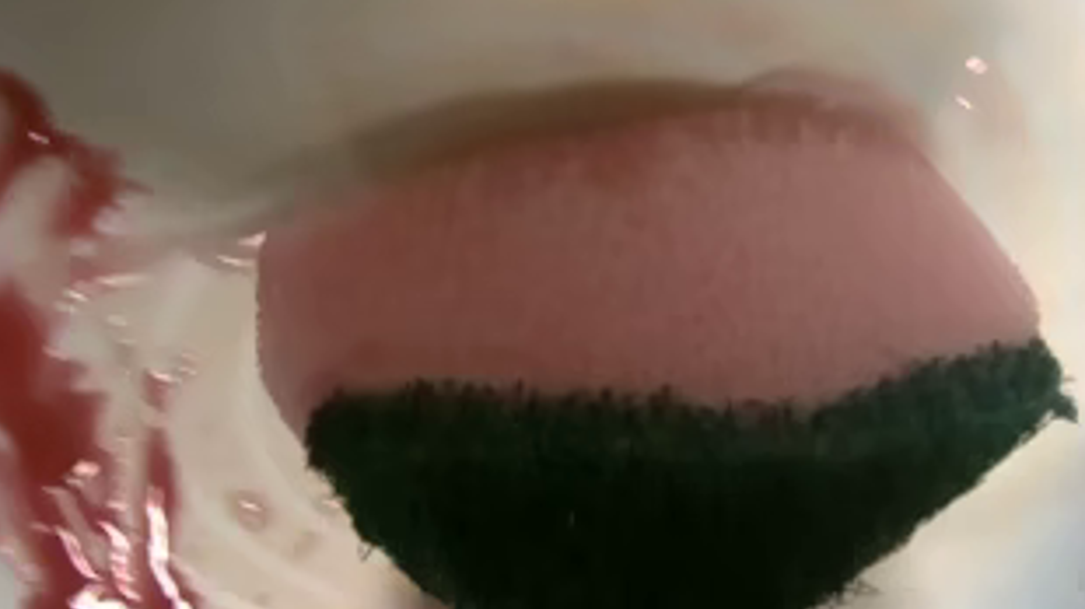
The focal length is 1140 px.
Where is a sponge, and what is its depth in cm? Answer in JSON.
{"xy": [656, 358], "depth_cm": 6.7}
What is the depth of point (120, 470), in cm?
10.1
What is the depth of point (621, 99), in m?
0.085
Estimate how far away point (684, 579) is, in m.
0.066
